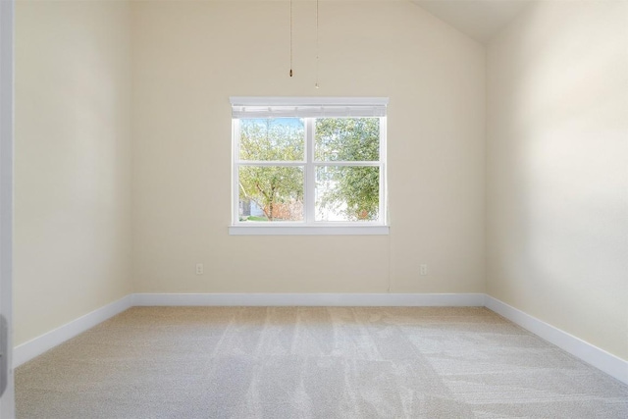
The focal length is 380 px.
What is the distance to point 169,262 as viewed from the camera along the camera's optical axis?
407 cm

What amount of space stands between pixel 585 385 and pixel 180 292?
11.7 feet

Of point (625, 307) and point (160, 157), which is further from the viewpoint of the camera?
point (160, 157)

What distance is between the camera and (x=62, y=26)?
9.70ft

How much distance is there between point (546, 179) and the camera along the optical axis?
3.09 metres

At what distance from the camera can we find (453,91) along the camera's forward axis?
4074 mm

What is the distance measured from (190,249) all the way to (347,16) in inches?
119

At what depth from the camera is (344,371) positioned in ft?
8.09

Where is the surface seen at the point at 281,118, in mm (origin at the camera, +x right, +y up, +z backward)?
(-363, 1009, -4203)

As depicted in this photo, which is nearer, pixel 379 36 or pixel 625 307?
pixel 625 307

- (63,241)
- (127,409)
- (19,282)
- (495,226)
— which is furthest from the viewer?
(495,226)

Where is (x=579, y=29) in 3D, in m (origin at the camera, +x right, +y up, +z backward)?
(1.90, 1.28, -2.71)

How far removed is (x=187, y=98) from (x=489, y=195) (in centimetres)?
336

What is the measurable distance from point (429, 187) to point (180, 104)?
281 cm

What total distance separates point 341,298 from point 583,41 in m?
3.01

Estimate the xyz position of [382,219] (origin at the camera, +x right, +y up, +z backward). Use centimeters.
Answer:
(75, -11, -418)

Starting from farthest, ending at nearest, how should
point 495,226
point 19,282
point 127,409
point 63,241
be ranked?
point 495,226
point 63,241
point 19,282
point 127,409

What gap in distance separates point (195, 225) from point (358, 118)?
2.12 meters

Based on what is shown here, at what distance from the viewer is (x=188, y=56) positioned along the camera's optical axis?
4.06 metres

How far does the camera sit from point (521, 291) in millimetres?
3438

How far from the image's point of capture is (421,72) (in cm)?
408

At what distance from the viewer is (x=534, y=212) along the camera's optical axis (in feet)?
10.7

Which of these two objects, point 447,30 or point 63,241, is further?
point 447,30
